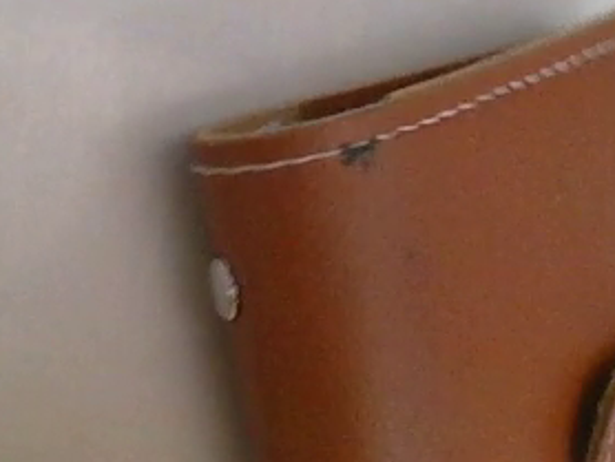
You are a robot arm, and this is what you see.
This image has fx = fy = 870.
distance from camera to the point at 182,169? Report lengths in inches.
I'd say 3.6 inches.
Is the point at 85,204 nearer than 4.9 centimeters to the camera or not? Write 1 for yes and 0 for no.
0
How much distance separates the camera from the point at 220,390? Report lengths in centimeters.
Looks like 9.8 centimeters.
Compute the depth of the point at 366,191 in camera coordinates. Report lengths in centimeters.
Approximately 8.2 centimeters.
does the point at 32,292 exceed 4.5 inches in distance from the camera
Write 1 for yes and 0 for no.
0
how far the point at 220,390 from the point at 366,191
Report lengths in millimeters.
Roughly 31 millimeters in a straight line.
